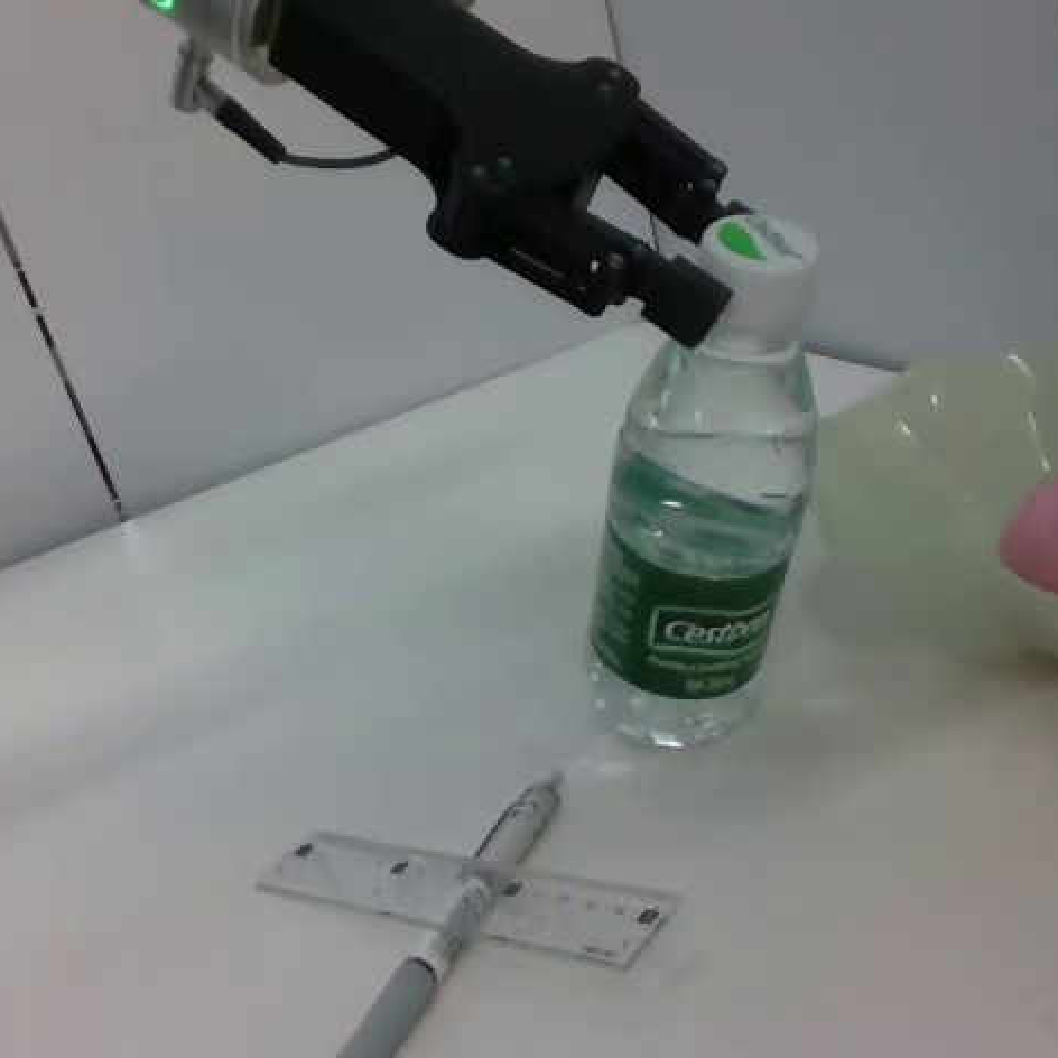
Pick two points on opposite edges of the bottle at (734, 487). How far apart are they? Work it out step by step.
Physical span ≈ 5.7 cm
Opposite edges: (615, 461), (806, 503)
Span in pixels = √((806 - 615)² + (503 - 461)²) = 196 px
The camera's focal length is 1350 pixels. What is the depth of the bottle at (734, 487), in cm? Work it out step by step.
Distance = focal length × physical span / span in pixels = 1350 × 5.7 / 196 = 39.3 cm
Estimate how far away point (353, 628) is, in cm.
61.4
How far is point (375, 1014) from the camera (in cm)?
36.5
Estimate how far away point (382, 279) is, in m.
0.867
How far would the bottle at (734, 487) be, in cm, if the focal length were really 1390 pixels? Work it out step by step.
Distance = focal length × physical span / span in pixels = 1390 × 5.7 / 196 = 40.4 cm
